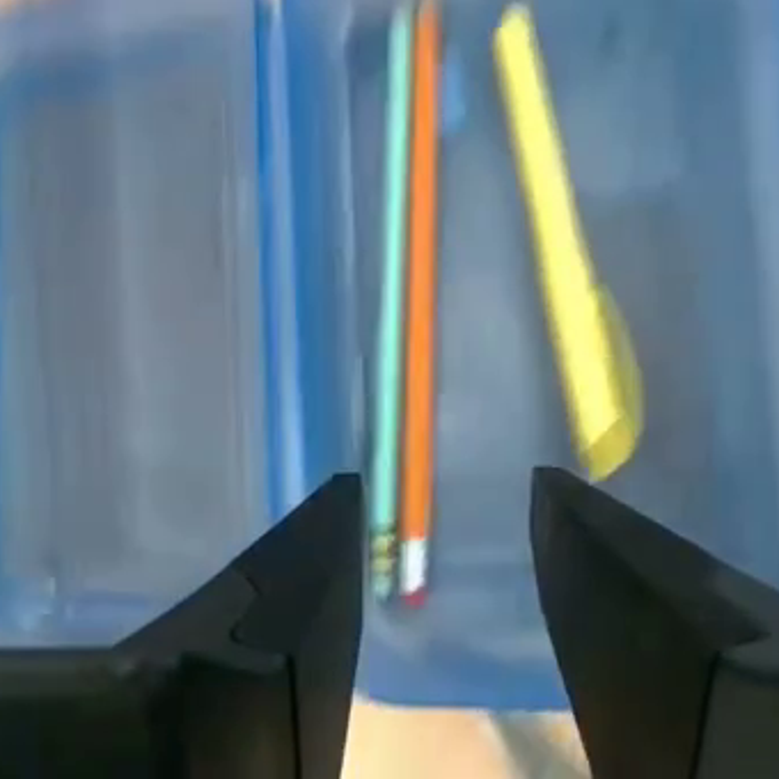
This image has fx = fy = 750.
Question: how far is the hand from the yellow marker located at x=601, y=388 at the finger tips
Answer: Approximately 0.110 metres

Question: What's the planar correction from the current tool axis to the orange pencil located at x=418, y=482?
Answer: 0.002 metres right, then 0.051 metres down

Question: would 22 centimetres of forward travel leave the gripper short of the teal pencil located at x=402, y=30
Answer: No

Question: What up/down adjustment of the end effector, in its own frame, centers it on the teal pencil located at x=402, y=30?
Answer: 0.078 metres up

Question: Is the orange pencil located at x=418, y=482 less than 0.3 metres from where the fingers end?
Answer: Yes

